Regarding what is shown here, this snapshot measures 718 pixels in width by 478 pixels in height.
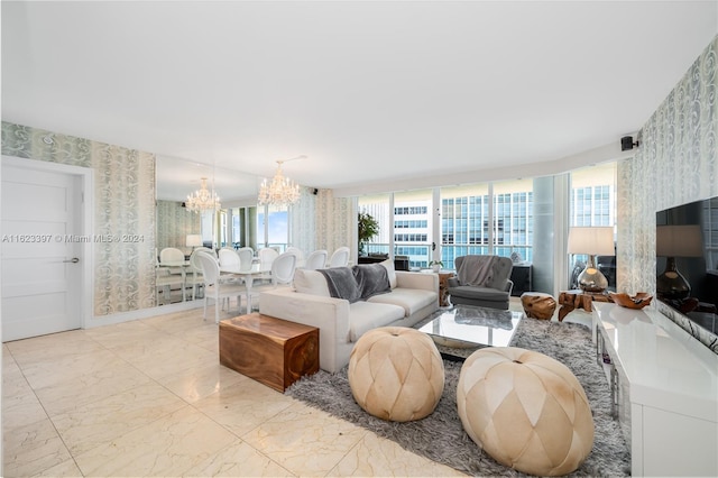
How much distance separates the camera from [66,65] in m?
2.18

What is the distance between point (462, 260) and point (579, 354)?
1997mm

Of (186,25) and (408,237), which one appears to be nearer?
(186,25)

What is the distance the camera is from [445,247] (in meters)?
6.15

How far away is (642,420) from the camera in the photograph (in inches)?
53.2

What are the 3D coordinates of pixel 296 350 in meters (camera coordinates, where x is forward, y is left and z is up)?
(2.29, 0.47, -0.84)

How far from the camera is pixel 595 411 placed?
1.94 m

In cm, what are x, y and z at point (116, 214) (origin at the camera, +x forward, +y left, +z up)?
(402, 322, 32)

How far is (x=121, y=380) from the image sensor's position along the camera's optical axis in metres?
2.40

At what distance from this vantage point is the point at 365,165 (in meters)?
5.12

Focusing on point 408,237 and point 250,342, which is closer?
point 250,342

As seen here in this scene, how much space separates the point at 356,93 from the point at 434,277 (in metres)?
2.55

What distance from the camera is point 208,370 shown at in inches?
101

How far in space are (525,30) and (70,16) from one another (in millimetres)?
2672

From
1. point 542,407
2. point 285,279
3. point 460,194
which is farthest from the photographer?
point 460,194

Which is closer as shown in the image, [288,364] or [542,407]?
[542,407]

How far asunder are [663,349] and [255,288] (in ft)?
15.4

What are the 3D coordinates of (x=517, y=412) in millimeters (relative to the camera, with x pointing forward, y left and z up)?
(1433, -750, -819)

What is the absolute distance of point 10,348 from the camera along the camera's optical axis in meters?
3.10

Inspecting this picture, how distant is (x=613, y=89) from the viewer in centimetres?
254

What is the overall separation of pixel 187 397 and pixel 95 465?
63cm

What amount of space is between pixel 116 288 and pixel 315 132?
3.34 meters

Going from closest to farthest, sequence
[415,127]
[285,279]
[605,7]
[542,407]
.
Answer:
[542,407] → [605,7] → [415,127] → [285,279]
